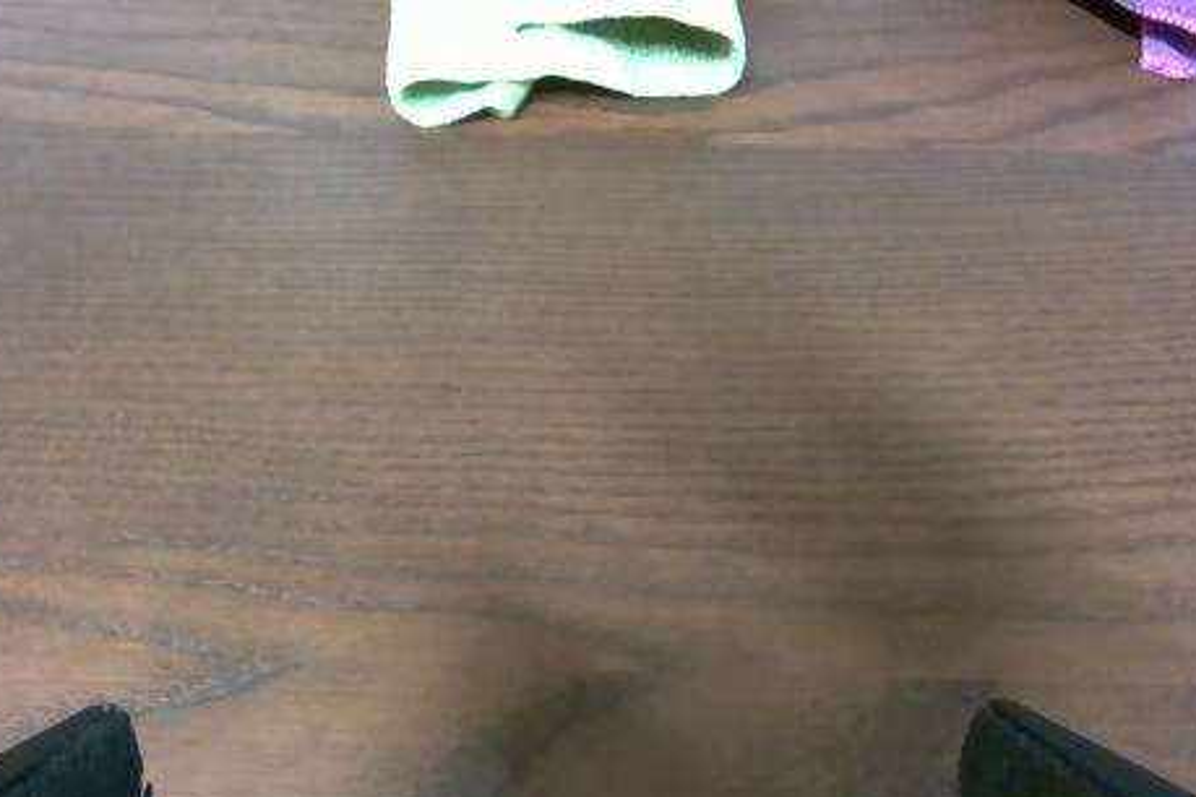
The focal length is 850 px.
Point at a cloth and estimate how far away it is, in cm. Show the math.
Position in the image: (472, 48)
Edge pixels: (389, 63), (743, 63)
Span in the image = 743 - 389 = 354 px
Real span ~ 11.9 cm
Depth = focal length * real span / span in the image = 850 * 11.9 / 354 = 28.6 cm
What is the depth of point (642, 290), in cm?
24.8
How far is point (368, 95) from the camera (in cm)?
29.1
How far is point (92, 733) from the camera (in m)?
0.090
